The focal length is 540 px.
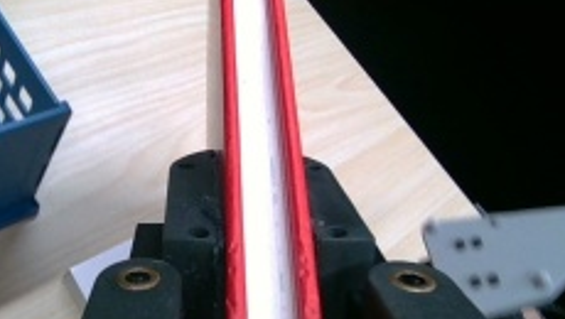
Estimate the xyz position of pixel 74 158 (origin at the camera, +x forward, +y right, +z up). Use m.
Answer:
(0.329, -0.134, 0.001)

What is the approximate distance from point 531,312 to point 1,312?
0.250 m

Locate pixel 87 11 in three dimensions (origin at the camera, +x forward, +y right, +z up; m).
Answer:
(0.403, -0.153, 0.117)

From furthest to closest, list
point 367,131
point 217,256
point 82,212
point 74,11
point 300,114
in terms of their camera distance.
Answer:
point 367,131 → point 300,114 → point 74,11 → point 82,212 → point 217,256

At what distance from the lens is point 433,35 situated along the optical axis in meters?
1.181

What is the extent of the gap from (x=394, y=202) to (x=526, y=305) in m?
0.250

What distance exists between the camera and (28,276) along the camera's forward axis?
275mm

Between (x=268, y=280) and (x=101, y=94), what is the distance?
0.321 m

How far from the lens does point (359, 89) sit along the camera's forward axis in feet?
1.790

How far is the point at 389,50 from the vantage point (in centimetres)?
127.1

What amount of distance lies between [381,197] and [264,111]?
392 mm

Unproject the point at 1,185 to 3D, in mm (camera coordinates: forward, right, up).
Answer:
(253, -142, -13)

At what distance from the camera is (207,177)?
0.107m

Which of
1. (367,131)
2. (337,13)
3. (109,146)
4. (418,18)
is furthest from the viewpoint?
(337,13)

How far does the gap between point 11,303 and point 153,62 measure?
21.8 cm

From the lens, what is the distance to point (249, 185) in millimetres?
89

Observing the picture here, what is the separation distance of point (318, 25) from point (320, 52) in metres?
0.041

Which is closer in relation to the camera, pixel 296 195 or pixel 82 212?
pixel 296 195

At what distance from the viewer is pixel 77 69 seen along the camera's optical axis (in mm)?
367

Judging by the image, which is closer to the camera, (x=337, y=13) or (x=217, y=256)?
(x=217, y=256)

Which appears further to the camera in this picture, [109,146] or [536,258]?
[109,146]

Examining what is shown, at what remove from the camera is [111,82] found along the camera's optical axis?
0.380 meters

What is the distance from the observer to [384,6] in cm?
124.6
